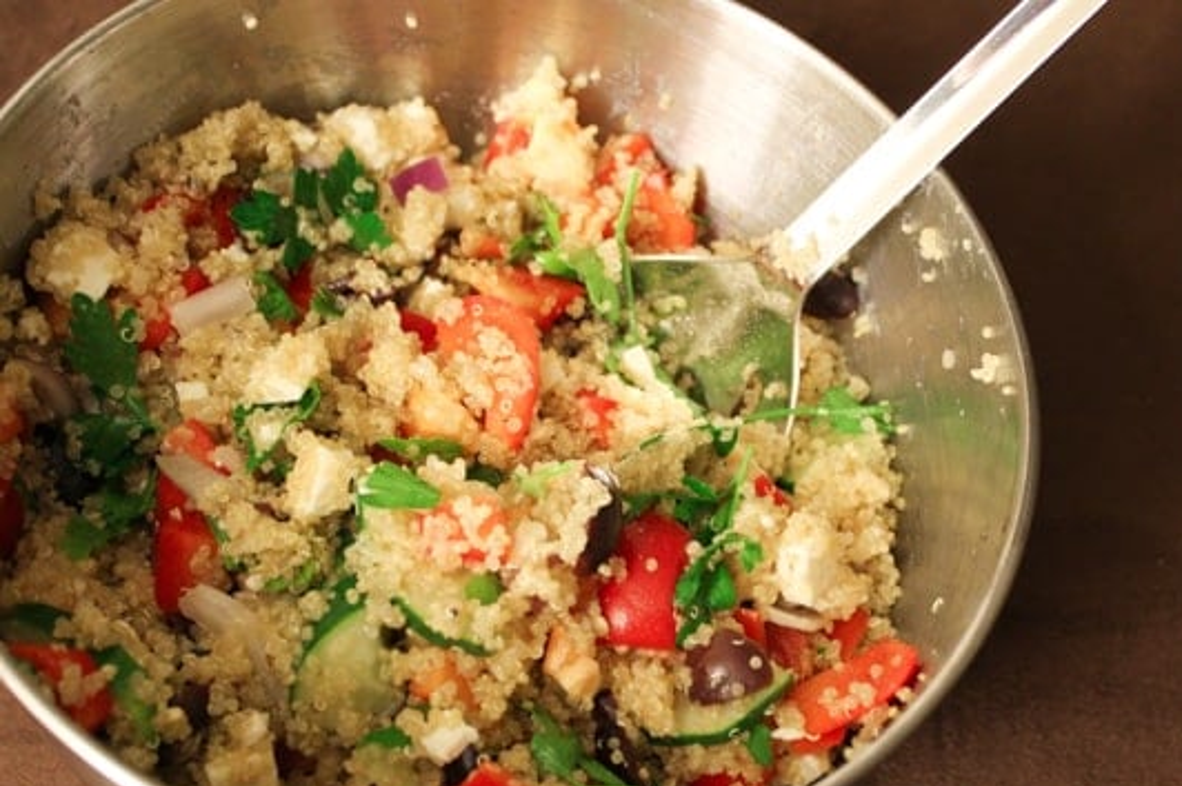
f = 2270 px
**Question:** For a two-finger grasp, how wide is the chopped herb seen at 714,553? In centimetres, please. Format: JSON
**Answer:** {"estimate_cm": 1.8}

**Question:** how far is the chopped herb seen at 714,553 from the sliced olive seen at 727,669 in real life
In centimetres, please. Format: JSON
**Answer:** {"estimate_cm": 2.7}

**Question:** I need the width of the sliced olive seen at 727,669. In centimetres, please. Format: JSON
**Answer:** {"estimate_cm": 1.5}

